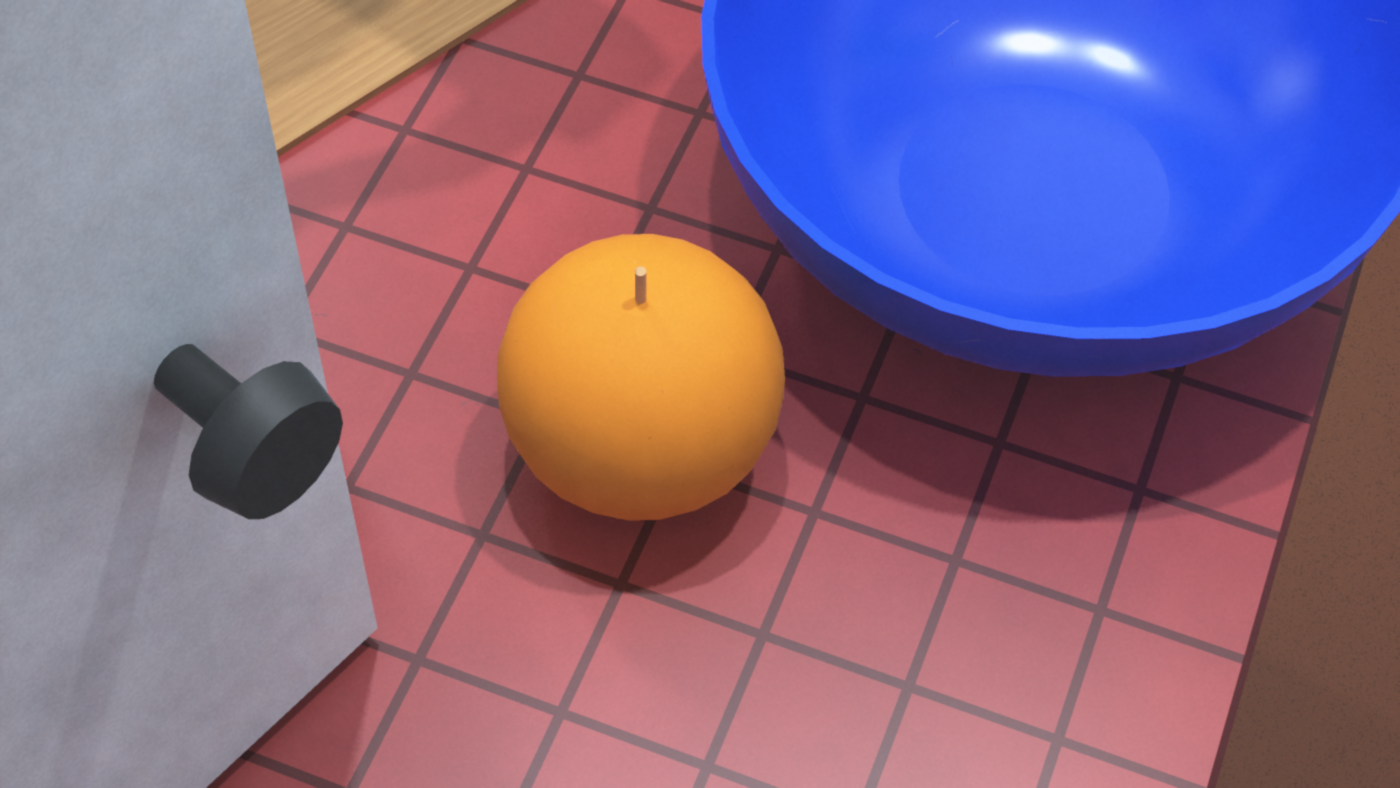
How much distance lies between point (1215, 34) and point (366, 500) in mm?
256

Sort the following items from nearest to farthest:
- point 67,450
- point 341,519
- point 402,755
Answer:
point 67,450, point 341,519, point 402,755

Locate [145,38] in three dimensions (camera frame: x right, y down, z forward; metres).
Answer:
(-0.081, -0.052, 0.326)

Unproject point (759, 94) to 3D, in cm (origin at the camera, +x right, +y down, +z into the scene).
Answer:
(1.5, -7.6, 56.9)

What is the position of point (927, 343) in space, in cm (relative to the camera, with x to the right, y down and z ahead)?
(5.2, -1.2, 51.5)

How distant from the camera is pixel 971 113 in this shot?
59.8 cm

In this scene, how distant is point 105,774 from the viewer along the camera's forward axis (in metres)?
0.446

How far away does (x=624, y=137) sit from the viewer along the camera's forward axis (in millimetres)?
597

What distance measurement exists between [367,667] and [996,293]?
182 millimetres

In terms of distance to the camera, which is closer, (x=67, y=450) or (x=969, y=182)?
(x=67, y=450)

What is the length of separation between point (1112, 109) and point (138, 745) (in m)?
0.306

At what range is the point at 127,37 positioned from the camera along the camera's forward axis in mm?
323

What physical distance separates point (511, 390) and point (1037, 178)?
166 mm

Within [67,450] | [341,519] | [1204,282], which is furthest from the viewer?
[1204,282]

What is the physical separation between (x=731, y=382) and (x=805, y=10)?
0.139 metres

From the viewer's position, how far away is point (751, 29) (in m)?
0.570

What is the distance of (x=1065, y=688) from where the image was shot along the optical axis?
0.509m

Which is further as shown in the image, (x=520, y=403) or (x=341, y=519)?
(x=520, y=403)

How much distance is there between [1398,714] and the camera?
5.090 feet

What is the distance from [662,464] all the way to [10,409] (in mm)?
171

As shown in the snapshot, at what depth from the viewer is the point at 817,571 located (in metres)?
0.524

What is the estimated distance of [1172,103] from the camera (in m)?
0.599
